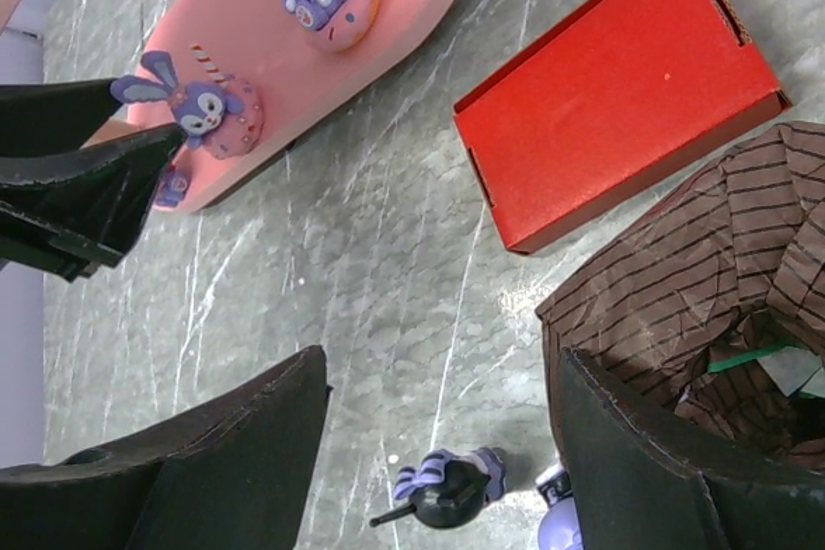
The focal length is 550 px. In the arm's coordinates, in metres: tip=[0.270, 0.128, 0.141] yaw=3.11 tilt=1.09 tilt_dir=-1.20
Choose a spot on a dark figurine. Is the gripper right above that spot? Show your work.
Dark figurine: at (451, 488)
Going straight down, the gripper lands at: (625, 351)
Offset right in the image ~ -0.062 m
Offset up in the image ~ -0.061 m
Image right, in the arm's axes = (cos(yaw), sin(yaw)) = (cos(3.11), sin(3.11)) = (-1.000, 0.032)
Image up, in the arm's axes = (-sin(yaw), cos(yaw)) = (-0.032, -1.000)
Move = offset right * image right + offset up * image up = -0.062 * (-1.000, 0.032) + (-0.061) * (-0.032, -1.000) = (0.064, 0.059) m
Goal = tip + move = (0.270, 0.128) + (0.064, 0.059) = (0.334, 0.187) m
Distance to move = sqrt(0.064**2 + 0.059**2) = 0.087 m
Lined up (within 0.02 m)? 0.087 >= 0.02, so no
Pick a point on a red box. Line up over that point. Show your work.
Red box: at (650, 77)
Going straight down, the gripper lands at: (625, 351)
Offset right in the image ~ 0.023 m
Offset up in the image ~ 0.113 m
Image right, in the arm's axes = (cos(yaw), sin(yaw)) = (cos(3.11), sin(3.11)) = (-1.000, 0.032)
Image up, in the arm's axes = (-sin(yaw), cos(yaw)) = (-0.032, -1.000)
Move = offset right * image right + offset up * image up = 0.023 * (-1.000, 0.032) + 0.113 * (-0.032, -1.000) = (-0.027, -0.112) m
Goal = tip + move = (0.270, 0.128) + (-0.027, -0.112) = (0.243, 0.016) m
Distance to move = sqrt((-0.027)**2 + (-0.112)**2) = 0.115 m
Lined up before the move (within 0.02 m)? 0.115 >= 0.02, so no
